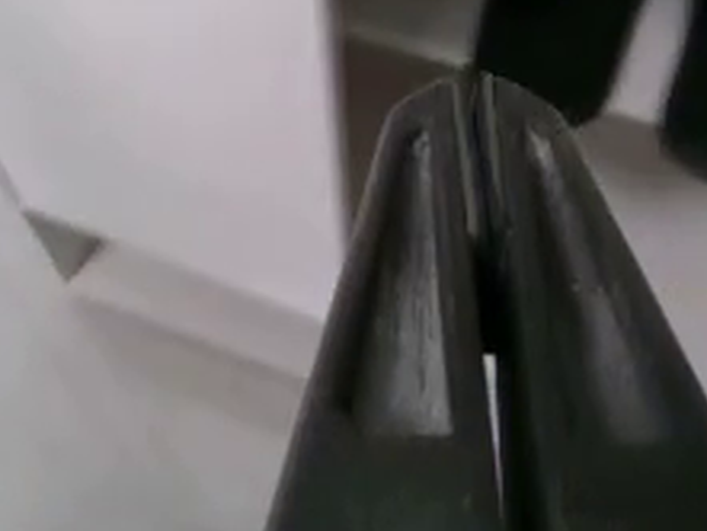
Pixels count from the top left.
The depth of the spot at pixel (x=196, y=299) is 789 mm.
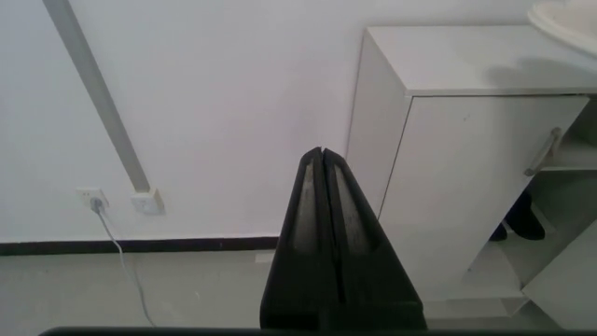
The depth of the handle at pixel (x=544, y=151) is 411 mm.
